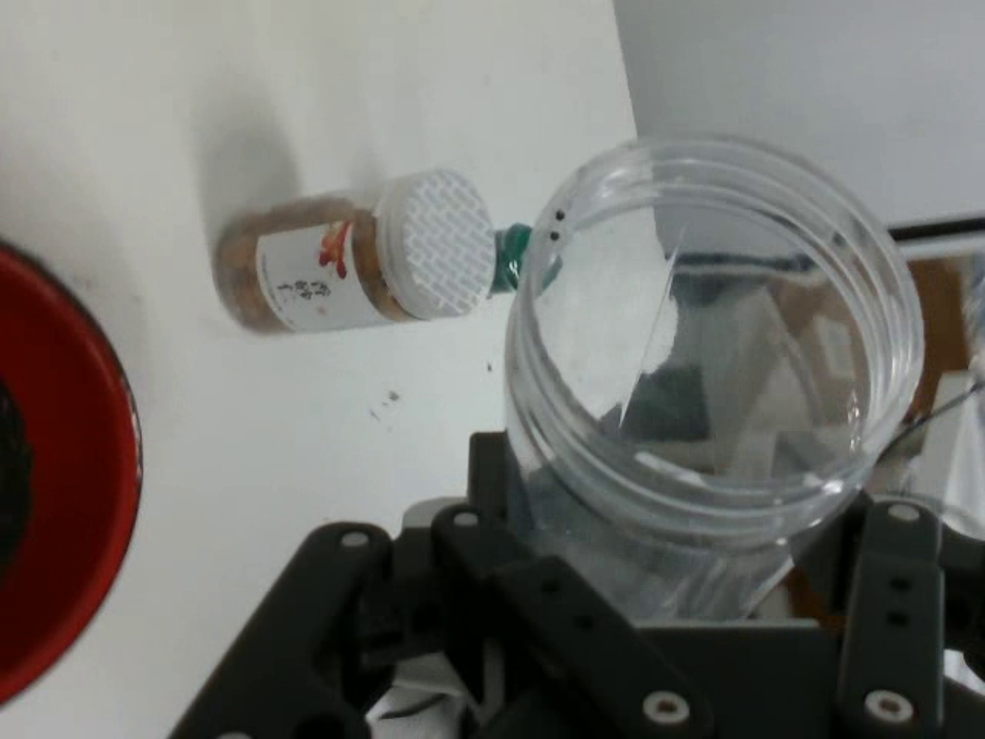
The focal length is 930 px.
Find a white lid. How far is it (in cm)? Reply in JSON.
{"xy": [439, 237], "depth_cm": 39.3}
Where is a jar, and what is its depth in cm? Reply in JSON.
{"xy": [402, 250], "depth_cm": 37.5}
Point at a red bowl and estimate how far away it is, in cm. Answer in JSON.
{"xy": [59, 365], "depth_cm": 32.9}
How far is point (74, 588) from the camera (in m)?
0.320
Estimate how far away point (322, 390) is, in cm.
49.5
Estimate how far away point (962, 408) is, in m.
1.023
